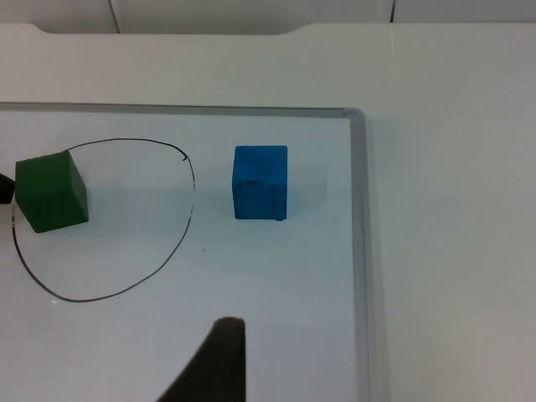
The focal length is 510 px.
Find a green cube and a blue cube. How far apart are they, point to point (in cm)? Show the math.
Green cube: at (51, 197), depth ~ 45.3 cm
Blue cube: at (260, 169), depth ~ 45.7 cm
Offset across the image ~ 18.5 cm
Depth offset = 45.7 - 45.3 = 0.4 cm
Total distance = sqrt(offset across the image**2 + depth offset**2) = sqrt(18.5**2 + 0.4**2) = 18.5 cm
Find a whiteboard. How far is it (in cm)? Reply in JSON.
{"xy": [283, 275], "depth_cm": 44.2}
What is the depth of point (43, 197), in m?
0.45
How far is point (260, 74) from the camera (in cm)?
64.7
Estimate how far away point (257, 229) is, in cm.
47.8
